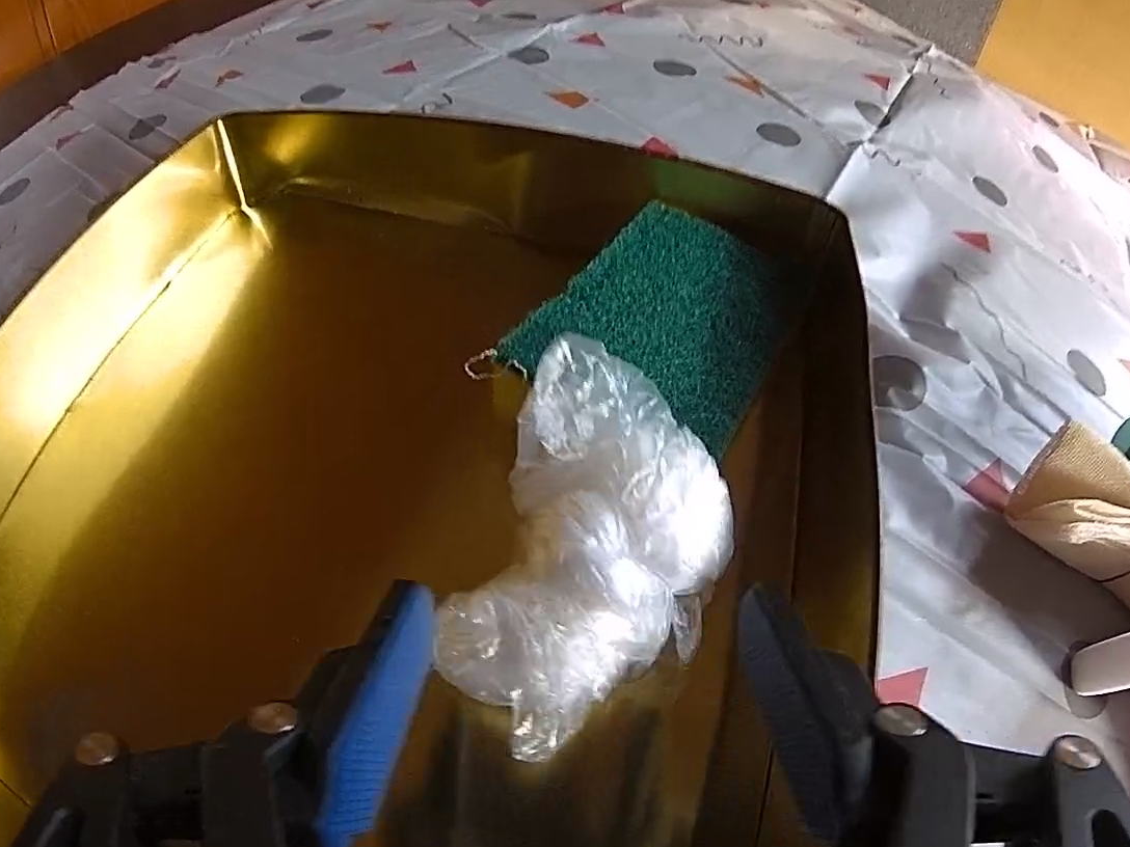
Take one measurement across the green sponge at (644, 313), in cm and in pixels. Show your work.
Physical size: about 6.8 cm
Opposite edges: (571, 276), (765, 375)
Size in the image = sqrt((765 - 571)^2 + (375 - 276)^2) = 218 px
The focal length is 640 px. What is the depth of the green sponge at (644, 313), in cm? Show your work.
Distance = focal length * physical size / size in the image = 640 * 6.8 / 218 = 20.0 cm
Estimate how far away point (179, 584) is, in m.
0.162
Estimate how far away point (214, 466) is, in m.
0.187
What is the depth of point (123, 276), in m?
0.208
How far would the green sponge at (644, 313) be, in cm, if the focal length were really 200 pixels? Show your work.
Distance = focal length * physical size / size in the image = 200 * 6.8 / 218 = 6.2 cm
